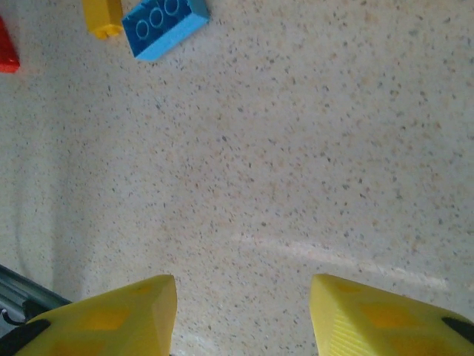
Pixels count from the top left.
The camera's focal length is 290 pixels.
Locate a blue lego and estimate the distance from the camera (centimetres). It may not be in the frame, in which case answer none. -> (x=164, y=26), 21 cm
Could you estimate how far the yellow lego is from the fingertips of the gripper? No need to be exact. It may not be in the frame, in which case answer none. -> 25 cm
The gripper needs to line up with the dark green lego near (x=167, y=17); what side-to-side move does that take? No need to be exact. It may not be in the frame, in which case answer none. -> none
